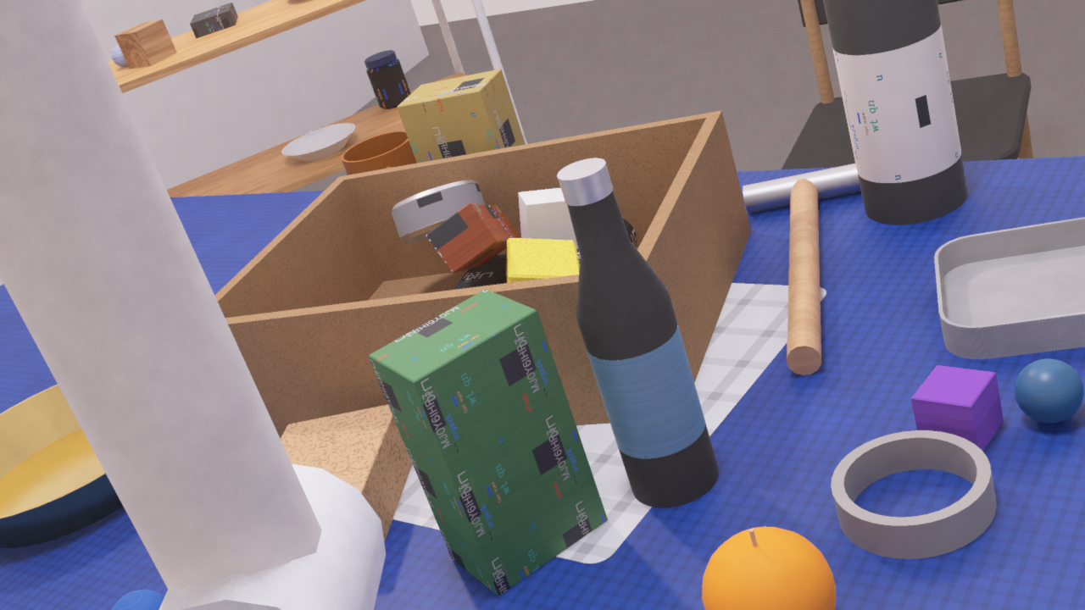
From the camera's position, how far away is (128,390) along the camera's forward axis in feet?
1.445

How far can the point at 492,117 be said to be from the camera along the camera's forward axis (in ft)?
3.998

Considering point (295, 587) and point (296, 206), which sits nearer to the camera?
point (295, 587)

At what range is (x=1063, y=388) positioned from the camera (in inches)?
29.41

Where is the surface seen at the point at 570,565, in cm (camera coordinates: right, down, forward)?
(1.8, 16.5, 78.7)

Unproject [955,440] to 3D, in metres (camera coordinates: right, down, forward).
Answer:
(0.248, 0.081, 0.745)

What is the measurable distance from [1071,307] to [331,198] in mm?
682

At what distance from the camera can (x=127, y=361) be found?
1.431ft

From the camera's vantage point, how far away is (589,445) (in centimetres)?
90.3

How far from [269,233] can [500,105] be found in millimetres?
445

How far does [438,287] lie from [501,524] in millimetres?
495

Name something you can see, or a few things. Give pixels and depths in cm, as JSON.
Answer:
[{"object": "hammer", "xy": [803, 252], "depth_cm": 101.8}, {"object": "ball", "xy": [1048, 390], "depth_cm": 74.8}]

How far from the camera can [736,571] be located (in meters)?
0.642

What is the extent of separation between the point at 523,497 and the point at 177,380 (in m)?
0.361

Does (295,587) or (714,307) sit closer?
(295,587)

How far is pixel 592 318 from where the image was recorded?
0.757 metres

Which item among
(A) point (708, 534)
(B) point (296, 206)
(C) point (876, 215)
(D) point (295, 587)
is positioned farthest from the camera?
(B) point (296, 206)

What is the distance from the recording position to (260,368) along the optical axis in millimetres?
1003
